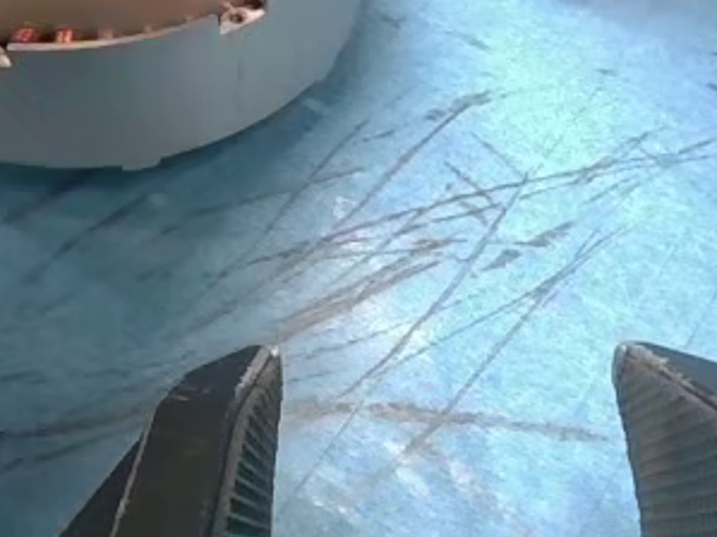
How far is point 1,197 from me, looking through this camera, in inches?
6.2

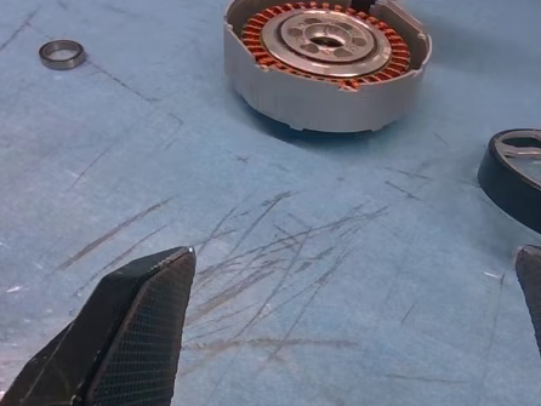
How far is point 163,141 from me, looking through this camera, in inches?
8.6

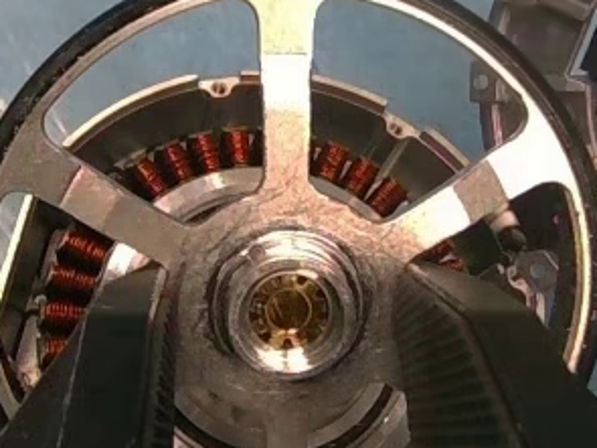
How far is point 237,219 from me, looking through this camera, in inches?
3.9

